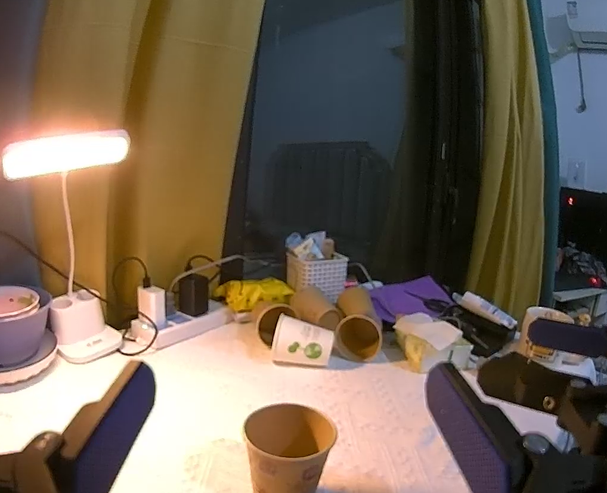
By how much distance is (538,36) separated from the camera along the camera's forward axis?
3.461 feet

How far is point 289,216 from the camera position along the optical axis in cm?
87.3

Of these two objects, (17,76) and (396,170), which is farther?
(396,170)

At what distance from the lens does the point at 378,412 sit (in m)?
0.405

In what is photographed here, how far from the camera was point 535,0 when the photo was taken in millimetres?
1047

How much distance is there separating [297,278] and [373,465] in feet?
1.429

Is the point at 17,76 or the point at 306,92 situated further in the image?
the point at 306,92

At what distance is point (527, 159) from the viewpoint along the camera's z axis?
3.593 ft

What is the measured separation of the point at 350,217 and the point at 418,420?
754 mm

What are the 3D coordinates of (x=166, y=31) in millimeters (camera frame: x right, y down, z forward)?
(-211, -345, 477)

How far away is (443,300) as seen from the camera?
732 millimetres

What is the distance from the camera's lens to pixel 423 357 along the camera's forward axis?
0.496 meters

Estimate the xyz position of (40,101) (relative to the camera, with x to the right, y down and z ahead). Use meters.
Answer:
(-0.359, -0.210, 0.381)

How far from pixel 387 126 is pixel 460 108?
0.999ft

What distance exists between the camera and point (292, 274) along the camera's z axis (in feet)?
2.405

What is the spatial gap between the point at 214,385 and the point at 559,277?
4.688ft

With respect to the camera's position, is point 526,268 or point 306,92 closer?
point 306,92

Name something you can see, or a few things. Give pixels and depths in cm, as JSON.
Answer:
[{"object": "small tan paper cup", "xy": [288, 468], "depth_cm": 22.0}]
